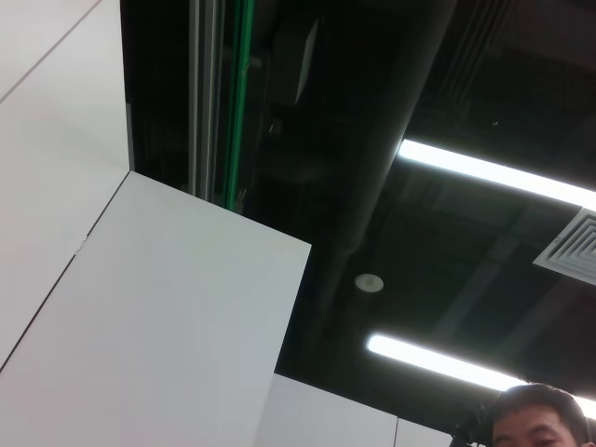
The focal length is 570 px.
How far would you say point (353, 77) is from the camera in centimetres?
266.8

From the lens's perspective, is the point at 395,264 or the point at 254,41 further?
the point at 395,264

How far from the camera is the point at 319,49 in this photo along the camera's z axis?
2.62 metres

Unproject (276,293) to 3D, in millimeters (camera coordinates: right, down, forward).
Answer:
(-29, 126, 1047)

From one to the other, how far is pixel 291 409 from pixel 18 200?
1084 millimetres

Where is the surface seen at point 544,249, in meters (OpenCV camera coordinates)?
(1.377, 0.126, 3.122)

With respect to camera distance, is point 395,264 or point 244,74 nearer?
point 244,74

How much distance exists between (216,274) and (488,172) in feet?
7.17

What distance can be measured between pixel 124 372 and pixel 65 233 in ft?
0.75

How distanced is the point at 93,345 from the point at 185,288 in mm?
186

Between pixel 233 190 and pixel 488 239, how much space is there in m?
1.46

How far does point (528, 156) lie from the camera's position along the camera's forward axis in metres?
2.78

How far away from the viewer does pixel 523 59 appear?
97.10 inches

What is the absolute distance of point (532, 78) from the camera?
8.247 ft

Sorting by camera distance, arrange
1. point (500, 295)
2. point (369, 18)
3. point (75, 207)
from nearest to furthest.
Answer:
point (75, 207), point (369, 18), point (500, 295)

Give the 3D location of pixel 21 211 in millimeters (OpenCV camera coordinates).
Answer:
(-341, -18, 723)

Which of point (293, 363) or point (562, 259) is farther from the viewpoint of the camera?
point (293, 363)

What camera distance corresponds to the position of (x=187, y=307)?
95.3cm

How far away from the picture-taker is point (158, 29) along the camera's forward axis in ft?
8.19

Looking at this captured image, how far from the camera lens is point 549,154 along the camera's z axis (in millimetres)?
2734

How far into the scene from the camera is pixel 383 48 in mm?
2539

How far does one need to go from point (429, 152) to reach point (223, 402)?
2251 mm

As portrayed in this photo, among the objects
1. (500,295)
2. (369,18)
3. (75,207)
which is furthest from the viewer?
(500,295)
